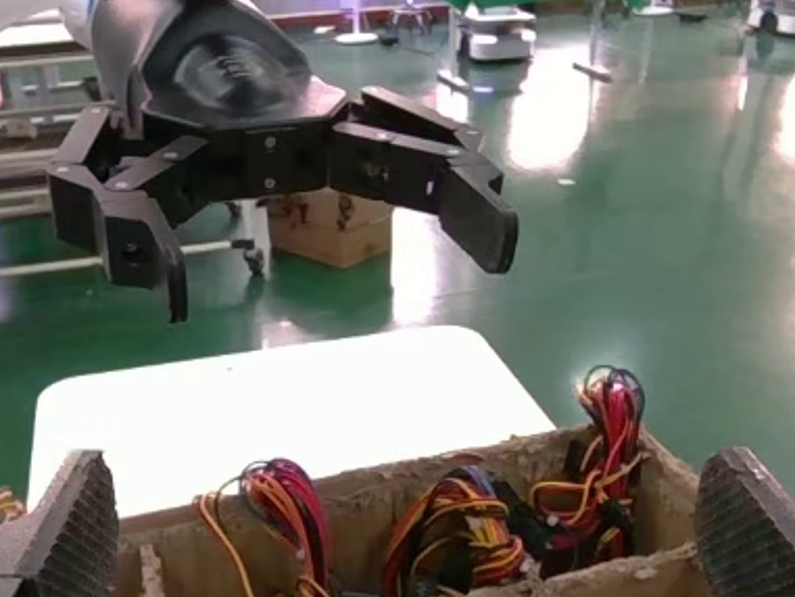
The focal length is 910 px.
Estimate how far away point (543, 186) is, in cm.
361.9
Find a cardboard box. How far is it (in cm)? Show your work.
Location: (326, 224)
Endpoints: (271, 213), (390, 243)
Apparent span = √((390 − 271)² + (243 − 213)²) = 123 px
Actual span ≈ 40.9 cm
Distance = focal length × actual span ÷ apparent span = 910 × 40.9 ÷ 123 = 302.6 cm
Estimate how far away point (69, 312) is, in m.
2.876
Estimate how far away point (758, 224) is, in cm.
321.9
